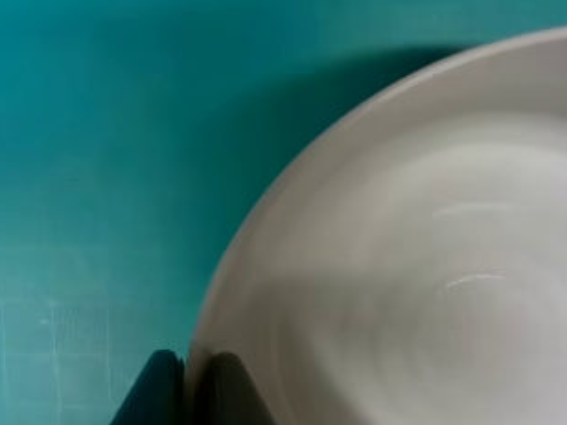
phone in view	No
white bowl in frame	Yes
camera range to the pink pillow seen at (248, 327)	No pink pillow in this image
